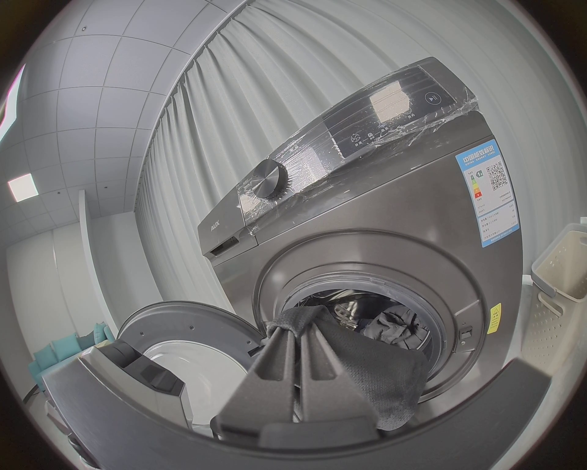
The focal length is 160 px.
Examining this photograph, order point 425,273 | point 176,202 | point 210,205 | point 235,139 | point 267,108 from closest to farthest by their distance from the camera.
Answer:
1. point 425,273
2. point 267,108
3. point 235,139
4. point 210,205
5. point 176,202

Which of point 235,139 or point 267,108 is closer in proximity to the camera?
point 267,108

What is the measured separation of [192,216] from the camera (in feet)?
4.18

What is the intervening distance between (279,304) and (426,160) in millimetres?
338

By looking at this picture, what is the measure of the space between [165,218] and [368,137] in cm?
237.9

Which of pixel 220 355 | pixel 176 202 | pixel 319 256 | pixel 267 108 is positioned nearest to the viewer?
pixel 319 256

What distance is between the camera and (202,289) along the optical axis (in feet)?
4.89

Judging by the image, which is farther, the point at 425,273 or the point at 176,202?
the point at 176,202

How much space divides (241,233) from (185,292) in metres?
2.23

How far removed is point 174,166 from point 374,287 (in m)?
1.98

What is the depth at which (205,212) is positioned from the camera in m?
1.14

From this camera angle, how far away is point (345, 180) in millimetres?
183

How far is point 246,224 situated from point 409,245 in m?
0.25

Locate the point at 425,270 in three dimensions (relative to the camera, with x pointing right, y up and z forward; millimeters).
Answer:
(169, -46, 167)

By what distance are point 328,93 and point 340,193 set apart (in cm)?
78.4

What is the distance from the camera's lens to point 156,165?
68.22 inches

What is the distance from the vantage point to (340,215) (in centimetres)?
19.9

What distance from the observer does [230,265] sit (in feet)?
1.15

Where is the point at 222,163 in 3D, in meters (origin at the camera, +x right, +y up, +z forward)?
(-0.497, 0.495, 0.991)

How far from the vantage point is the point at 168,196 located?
154.9 centimetres

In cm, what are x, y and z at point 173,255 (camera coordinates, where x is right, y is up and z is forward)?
(-158.8, -27.9, 178.2)

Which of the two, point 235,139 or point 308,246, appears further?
point 235,139

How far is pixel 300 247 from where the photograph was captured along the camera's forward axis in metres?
0.25
